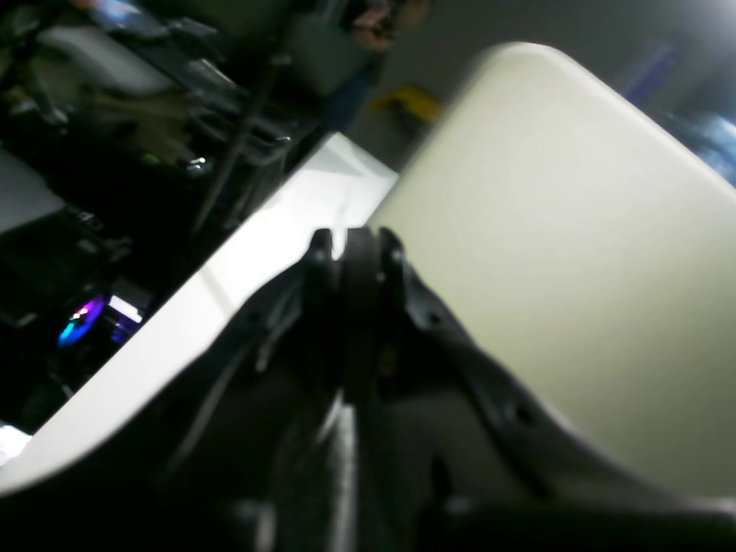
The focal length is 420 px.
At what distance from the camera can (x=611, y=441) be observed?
710 millimetres

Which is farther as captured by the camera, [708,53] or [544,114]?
[708,53]

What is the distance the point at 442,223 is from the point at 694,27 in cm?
225.9

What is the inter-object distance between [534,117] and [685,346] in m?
0.40

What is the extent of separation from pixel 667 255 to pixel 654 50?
64.0cm

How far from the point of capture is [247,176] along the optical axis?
2.502 ft

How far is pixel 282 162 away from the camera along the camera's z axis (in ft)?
2.83

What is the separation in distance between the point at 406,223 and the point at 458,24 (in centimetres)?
227.9

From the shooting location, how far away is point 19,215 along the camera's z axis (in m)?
0.37

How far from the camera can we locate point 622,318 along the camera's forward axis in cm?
60.5

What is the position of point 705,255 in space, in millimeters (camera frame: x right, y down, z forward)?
(426, -25, 548)

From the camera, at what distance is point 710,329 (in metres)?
0.59

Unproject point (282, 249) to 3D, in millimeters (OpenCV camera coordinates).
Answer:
(-155, -47, 743)

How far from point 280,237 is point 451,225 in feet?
1.12

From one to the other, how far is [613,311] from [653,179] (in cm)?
19.0

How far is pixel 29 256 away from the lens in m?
0.72

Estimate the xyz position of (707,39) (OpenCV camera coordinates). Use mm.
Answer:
(1546, -1080, 1973)

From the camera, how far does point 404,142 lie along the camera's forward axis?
2.62 meters

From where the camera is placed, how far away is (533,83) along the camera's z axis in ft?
1.52

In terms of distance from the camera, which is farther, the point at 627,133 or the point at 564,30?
the point at 564,30

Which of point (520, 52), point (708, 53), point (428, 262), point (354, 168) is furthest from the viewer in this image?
point (708, 53)

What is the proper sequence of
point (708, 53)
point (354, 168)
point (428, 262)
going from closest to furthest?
point (428, 262) → point (354, 168) → point (708, 53)

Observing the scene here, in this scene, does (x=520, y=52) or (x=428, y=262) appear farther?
(x=428, y=262)
